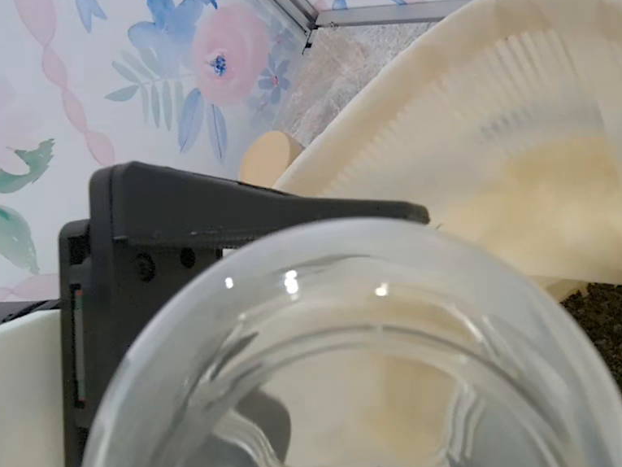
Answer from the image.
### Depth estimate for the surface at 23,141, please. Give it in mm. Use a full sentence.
Judging by eye, the surface at 23,141 is 667 mm from the camera.

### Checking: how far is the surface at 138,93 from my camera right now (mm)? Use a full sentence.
Along the camera's viewing axis, the surface at 138,93 is 756 mm out.

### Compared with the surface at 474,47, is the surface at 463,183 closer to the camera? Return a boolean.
false

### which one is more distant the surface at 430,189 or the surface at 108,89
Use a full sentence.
Between the surface at 430,189 and the surface at 108,89, the one lying at greater depth is the surface at 108,89.

